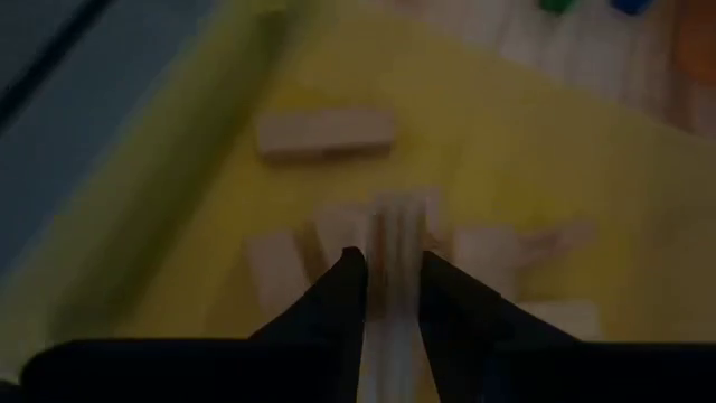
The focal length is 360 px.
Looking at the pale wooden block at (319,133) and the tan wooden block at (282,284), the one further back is the pale wooden block.
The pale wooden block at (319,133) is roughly 2.6 cm across.
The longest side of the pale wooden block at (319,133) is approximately 7.5 cm.
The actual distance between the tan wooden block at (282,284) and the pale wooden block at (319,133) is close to 8.3 cm.
